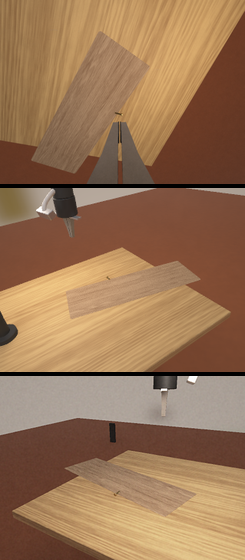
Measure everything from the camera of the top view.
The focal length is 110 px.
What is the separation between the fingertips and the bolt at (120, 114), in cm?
approx. 31.9 cm
